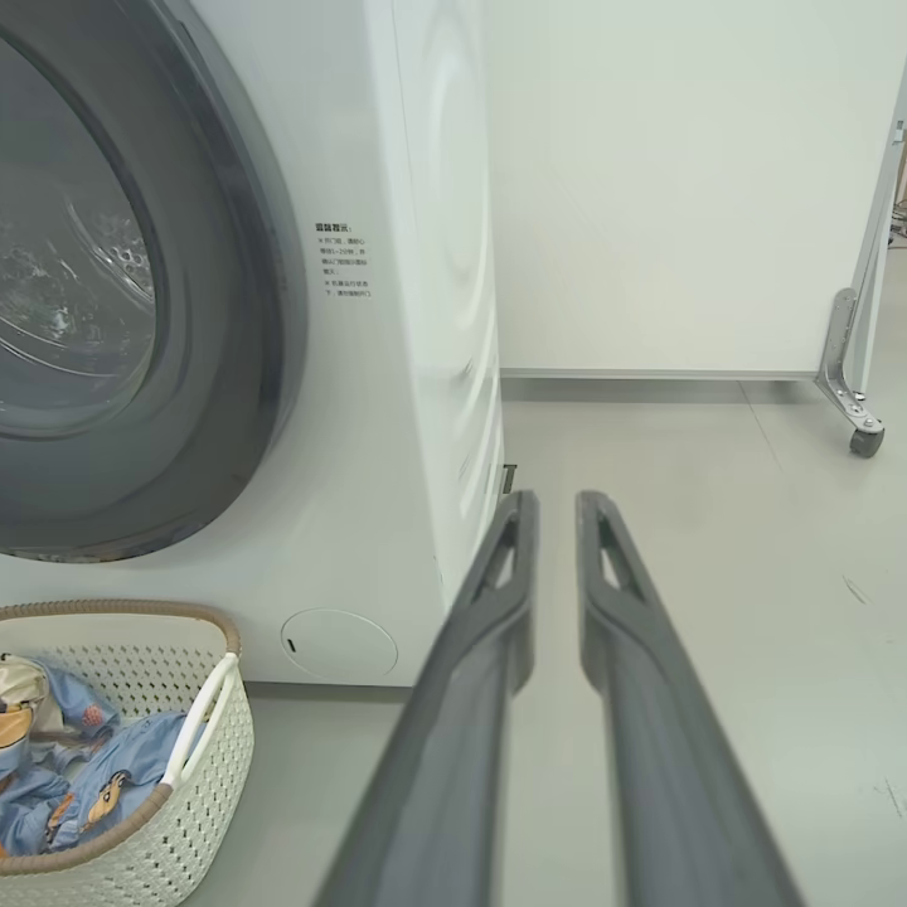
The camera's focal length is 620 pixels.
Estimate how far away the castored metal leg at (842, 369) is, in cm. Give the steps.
Actual size: about 24.6 cm
Endpoints: (831, 311), (859, 455)
Apparent size = sqrt((859 - 831)^2 + (455 - 311)^2) = 147 px
Depth = focal length * actual size / apparent size = 620 * 24.6 / 147 = 103.8 cm
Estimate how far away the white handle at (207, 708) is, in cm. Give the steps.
Actual size: about 10.1 cm
Endpoints: (169, 784), (235, 654)
Apparent size = sqrt((235 - 169)^2 + (784 - 654)^2) = 146 px
Depth = focal length * actual size / apparent size = 620 * 10.1 / 146 = 42.9 cm
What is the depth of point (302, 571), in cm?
51.0
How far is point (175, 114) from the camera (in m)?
0.30
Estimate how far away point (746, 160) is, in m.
0.88
